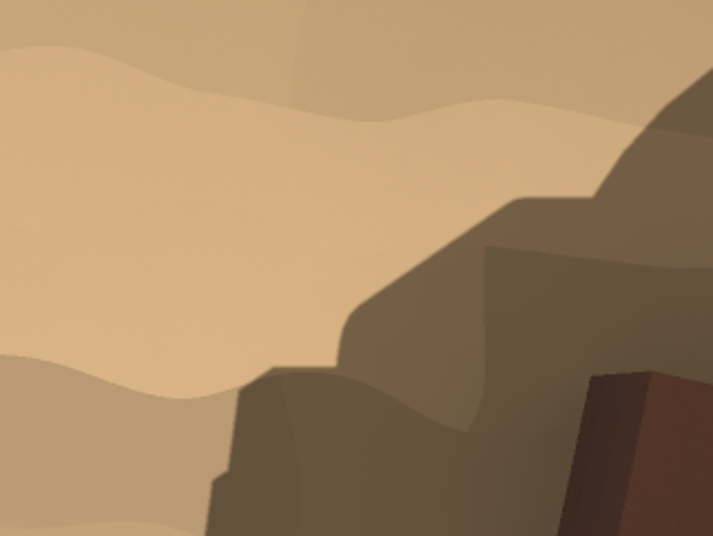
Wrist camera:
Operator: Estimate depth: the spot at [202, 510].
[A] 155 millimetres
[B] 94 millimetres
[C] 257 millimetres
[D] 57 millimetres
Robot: A
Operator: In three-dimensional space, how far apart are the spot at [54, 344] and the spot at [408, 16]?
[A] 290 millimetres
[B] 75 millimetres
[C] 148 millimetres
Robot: B
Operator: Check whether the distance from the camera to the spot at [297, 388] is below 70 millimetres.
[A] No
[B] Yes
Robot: A
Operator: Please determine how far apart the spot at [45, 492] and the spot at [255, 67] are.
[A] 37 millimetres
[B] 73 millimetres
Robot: B
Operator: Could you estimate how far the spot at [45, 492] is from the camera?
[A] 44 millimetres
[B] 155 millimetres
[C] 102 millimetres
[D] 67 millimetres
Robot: B
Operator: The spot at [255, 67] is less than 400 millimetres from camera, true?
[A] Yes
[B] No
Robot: A
